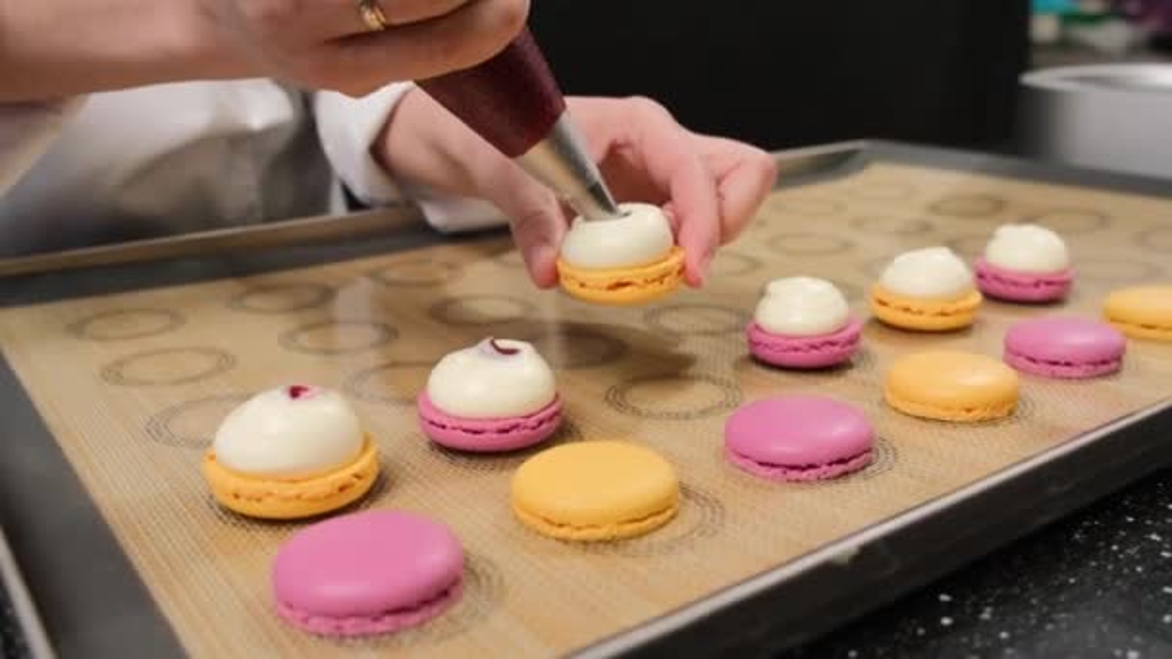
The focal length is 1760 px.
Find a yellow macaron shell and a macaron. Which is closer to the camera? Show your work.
Yellow macaron shell: at (292, 490), depth ≈ 46.1 cm
Macaron: at (367, 575), depth ≈ 41.8 cm
Depths: 41.8 < 46.1
Closer: macaron
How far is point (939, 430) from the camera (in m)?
0.510
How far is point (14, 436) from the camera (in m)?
0.507
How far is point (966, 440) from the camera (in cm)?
50.3
